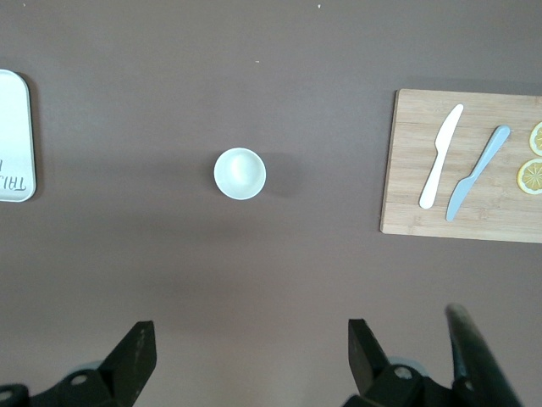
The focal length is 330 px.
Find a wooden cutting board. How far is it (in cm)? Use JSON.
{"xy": [495, 211], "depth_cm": 54.7}
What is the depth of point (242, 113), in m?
0.543
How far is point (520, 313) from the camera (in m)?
0.593
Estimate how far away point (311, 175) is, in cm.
55.8
